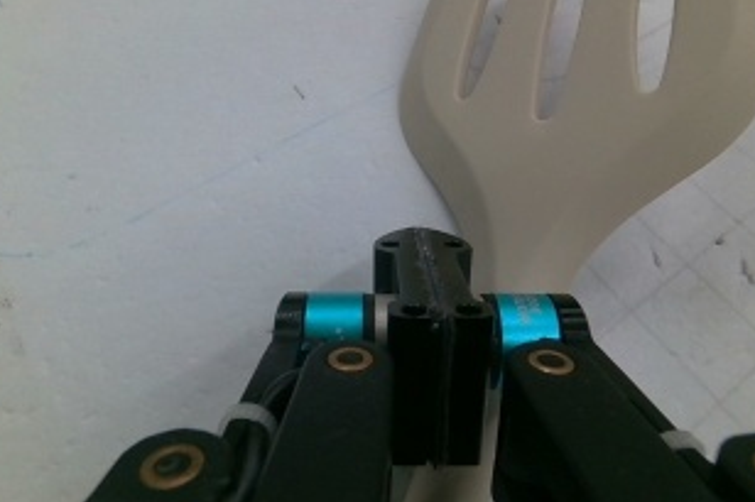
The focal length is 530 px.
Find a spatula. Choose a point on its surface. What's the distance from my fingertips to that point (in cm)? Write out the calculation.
Where the fingertips would meet: pixel (410, 284), depth: about 11.4 cm
Spatula: pixel (542, 182), depth: about 9.8 cm
Ahead = object depth - fingertip depth = 9.8 - 11.4 = -1.6 cm
Right of the fingertips: about 2.3 cm
Down from the fingertips: about -2.0 cm
Distance = sqrt(ahead^2 + right^2 + down^2) = sqrt((-1.6)^2 + 2.3^2 + (-2.0)^2) = 3.4 cm
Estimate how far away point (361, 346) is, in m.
0.07
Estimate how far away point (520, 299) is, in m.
0.08
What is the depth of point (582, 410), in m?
0.06
